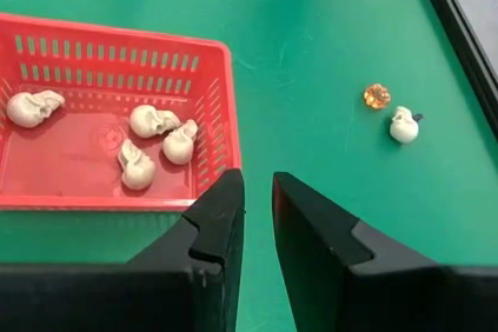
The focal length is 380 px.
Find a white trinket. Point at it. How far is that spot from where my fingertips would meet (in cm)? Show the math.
Where the fingertips would meet: pixel (260, 187), depth ≈ 10.9 cm
White trinket: pixel (32, 107), depth ≈ 24.0 cm
Forward = object depth − fingertip depth = 24.0 − 10.9 = 13.1 cm
Right of the fingertips ≈ -13.1 cm
Down from the fingertips ≈ -2.7 cm
Distance = √(forward² + right² + down²) = √(13.1² + (-13.1)² + (-2.7)²) = 18.7 cm
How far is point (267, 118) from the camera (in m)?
0.314
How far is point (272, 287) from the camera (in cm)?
24.8
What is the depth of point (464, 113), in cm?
39.2
